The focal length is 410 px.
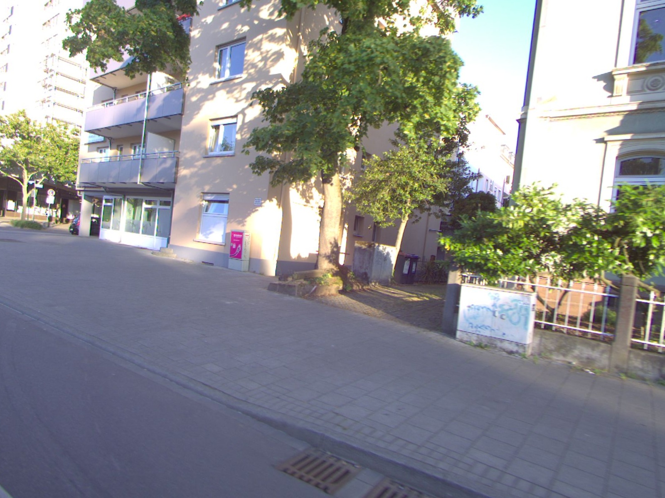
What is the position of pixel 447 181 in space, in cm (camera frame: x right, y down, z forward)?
(343, -192, 1234)

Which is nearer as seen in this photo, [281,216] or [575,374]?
[575,374]

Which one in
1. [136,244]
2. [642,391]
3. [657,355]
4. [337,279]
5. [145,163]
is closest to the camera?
[642,391]

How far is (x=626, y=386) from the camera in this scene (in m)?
5.37

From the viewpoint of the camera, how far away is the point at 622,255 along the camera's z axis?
666 centimetres

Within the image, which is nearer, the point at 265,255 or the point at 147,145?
the point at 265,255

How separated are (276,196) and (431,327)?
7892mm

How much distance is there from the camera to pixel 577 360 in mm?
6240

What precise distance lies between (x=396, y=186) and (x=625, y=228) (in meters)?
7.07

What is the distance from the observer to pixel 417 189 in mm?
12597

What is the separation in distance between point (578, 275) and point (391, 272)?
709 centimetres

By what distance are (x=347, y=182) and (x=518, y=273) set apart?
11225mm

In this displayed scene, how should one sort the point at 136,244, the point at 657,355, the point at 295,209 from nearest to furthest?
the point at 657,355, the point at 295,209, the point at 136,244

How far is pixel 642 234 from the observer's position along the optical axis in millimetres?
5763

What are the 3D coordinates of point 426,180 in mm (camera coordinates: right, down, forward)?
(2852, -2004, 12577)

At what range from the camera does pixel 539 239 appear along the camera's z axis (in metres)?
7.09

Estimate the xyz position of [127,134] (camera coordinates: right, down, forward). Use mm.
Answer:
(-11105, -5961, 22248)

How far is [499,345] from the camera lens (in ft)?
21.7

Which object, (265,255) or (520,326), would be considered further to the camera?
(265,255)

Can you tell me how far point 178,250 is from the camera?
1677cm

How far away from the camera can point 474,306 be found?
6.91 metres

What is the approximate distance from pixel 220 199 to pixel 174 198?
5.48 meters

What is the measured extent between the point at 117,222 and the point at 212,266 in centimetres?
1200
